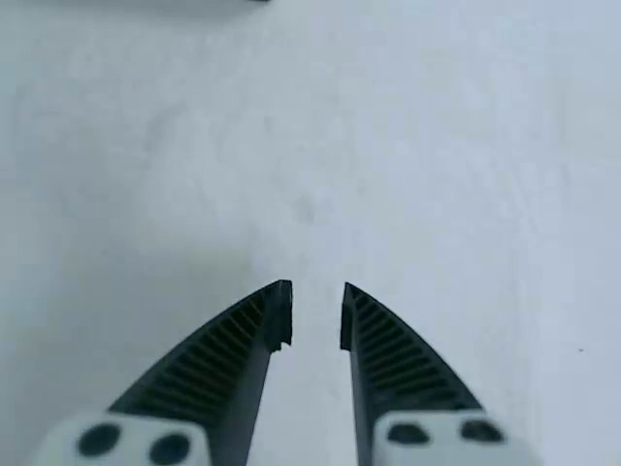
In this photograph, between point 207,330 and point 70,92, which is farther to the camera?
point 70,92

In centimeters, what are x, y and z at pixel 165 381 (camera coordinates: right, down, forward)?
(-3.2, 3.0, 9.1)

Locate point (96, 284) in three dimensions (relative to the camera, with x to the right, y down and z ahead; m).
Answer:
(-0.100, 0.023, 0.197)

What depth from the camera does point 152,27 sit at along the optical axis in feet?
0.783

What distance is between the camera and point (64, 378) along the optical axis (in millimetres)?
185

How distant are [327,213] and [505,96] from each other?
0.369 ft

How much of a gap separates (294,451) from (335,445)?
17mm

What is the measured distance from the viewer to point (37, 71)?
9.04 inches

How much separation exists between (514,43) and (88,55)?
0.228m

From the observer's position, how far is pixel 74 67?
0.231m

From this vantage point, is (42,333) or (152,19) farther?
(152,19)

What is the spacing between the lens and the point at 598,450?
180mm

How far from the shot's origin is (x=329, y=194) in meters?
0.211

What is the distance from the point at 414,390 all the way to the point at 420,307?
11.2 centimetres

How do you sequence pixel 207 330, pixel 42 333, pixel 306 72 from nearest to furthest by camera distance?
pixel 207 330, pixel 42 333, pixel 306 72

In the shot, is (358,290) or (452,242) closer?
(358,290)

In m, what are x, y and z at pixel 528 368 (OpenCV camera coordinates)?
(0.090, 0.058, 0.189)

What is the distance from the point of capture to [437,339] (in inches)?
7.61

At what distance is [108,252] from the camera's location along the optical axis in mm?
202

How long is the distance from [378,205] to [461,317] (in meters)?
0.064

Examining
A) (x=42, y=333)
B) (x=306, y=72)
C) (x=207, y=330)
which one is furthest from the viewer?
(x=306, y=72)

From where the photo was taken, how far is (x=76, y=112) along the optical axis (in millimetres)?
223

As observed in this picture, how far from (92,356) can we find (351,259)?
0.120 meters
